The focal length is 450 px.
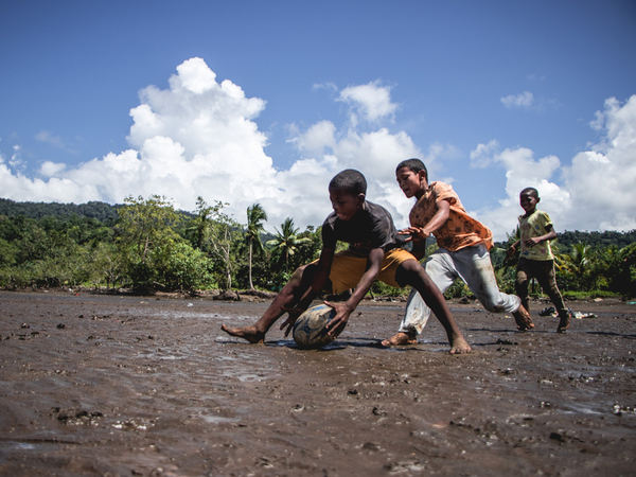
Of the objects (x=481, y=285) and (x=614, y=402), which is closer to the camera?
(x=614, y=402)

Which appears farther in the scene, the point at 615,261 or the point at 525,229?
the point at 615,261

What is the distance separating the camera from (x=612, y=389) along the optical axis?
2.58 m

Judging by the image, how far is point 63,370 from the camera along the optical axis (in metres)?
2.79

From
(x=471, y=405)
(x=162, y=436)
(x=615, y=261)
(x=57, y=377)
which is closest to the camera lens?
(x=162, y=436)

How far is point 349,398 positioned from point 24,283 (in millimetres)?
46452

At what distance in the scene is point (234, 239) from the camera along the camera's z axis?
160 ft

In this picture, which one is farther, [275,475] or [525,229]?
[525,229]

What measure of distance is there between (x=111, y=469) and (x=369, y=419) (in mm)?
1011

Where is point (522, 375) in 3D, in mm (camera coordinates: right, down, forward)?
(1358, 914, 2975)

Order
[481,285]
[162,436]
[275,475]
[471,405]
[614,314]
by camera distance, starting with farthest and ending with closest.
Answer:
[614,314], [481,285], [471,405], [162,436], [275,475]

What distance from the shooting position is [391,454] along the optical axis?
4.99ft

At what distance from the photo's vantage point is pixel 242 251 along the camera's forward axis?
57.2 m

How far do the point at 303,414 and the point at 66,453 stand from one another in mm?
912

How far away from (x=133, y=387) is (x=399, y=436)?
4.82 feet

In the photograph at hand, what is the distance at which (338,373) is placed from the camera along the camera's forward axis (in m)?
2.97

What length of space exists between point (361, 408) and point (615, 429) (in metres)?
1.03

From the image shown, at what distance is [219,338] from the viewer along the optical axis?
4914mm

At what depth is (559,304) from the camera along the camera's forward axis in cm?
689

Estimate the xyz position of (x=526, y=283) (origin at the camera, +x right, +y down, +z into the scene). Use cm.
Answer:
(336, 73, 721)

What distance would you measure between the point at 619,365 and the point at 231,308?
14106mm

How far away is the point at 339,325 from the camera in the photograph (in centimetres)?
385

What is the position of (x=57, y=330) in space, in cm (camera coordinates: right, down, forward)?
(-303, 107, 520)
